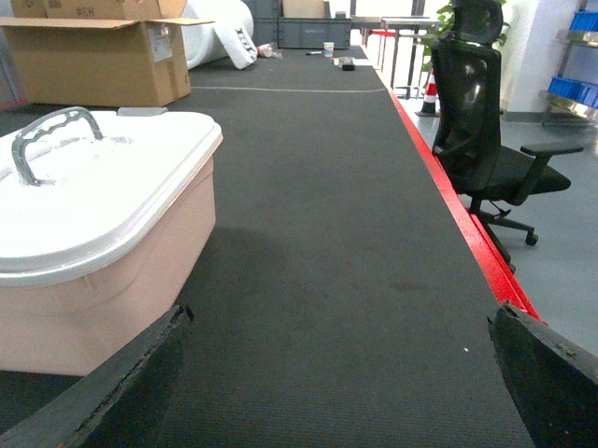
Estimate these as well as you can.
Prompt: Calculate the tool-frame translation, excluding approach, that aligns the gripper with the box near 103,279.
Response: 153 millimeters left / 91 millimeters down

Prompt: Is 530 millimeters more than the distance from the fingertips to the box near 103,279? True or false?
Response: true

